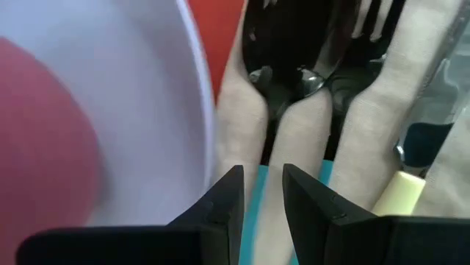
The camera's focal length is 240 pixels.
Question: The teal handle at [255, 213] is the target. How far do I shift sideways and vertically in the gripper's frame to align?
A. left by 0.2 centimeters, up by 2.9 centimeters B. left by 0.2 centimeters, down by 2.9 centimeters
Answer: B

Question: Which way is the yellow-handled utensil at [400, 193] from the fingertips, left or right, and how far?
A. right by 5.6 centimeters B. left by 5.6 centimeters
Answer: A

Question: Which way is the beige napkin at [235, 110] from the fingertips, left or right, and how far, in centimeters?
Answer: Left by 1.2 centimeters.

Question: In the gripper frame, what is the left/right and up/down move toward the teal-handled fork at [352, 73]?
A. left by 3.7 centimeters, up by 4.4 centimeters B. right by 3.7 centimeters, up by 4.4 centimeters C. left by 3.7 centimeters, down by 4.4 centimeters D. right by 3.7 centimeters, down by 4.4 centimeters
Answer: B

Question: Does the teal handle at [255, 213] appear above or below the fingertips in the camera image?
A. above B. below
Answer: B

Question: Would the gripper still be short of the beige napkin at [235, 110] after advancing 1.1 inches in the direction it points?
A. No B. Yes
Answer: A

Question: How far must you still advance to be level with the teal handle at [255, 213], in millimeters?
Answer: 8 millimeters.

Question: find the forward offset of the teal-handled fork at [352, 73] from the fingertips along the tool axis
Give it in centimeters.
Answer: 0.6 centimeters.

